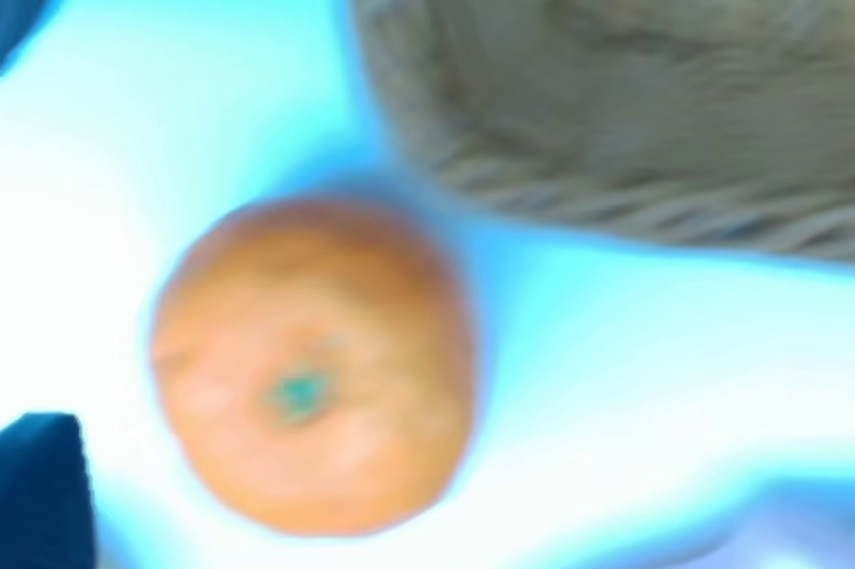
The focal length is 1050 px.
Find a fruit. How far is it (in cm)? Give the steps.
Position in the image: (314, 356)
Endpoints: (312, 200), (312, 534)
Size in pixels = 534 - 200 = 334 px
True size: about 6.6 cm
Distance from the camera = focal length * true size / size in pixels = 1050 * 6.6 / 334 = 20.7 cm
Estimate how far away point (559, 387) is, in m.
0.26
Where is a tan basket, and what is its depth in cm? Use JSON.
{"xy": [675, 2], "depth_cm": 23.1}
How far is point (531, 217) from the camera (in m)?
0.18
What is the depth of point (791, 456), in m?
0.26
